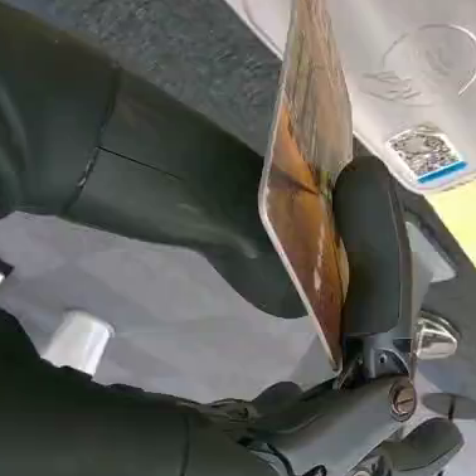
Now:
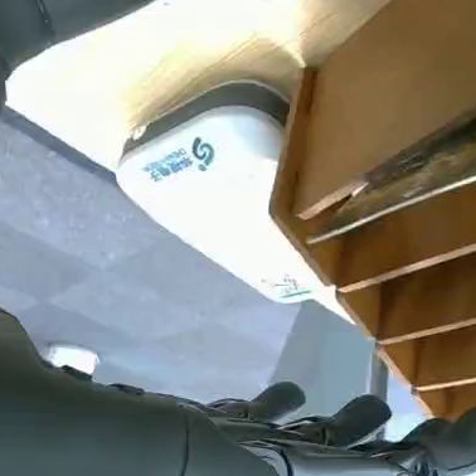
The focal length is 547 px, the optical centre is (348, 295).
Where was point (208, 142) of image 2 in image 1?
out of view
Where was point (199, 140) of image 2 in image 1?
out of view
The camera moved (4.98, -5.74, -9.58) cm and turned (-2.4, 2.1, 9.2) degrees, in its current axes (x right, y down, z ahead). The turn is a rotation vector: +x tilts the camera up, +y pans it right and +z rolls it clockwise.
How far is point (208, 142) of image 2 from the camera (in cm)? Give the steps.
Same point in image 1: out of view, so can't triangulate
Depth by eye ~ 21.0 cm
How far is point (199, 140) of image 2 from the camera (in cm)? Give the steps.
Same point in image 1: out of view, so can't triangulate
Depth by eye ~ 21.1 cm
